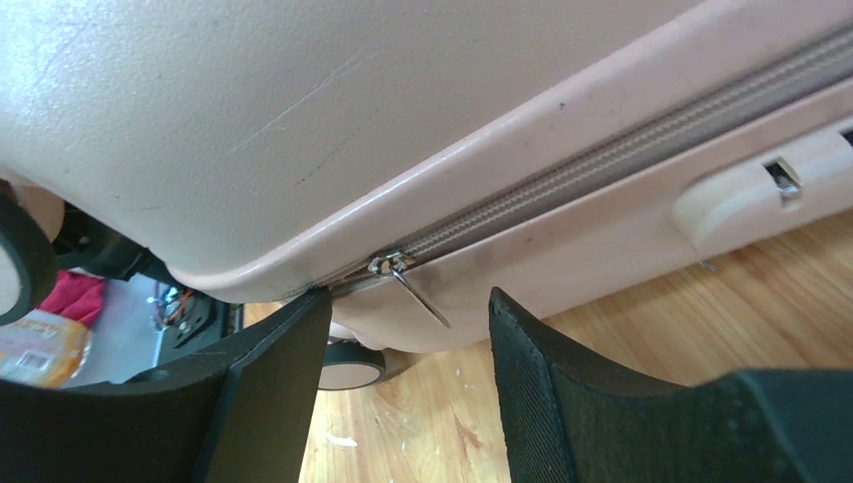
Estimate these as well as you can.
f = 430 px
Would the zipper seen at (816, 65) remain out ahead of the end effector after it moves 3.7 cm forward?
No.
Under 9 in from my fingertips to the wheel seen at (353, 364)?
Yes.
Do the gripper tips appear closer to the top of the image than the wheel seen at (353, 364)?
Yes.
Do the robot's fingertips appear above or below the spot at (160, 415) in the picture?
Above.
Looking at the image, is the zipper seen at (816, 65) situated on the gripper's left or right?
Right.
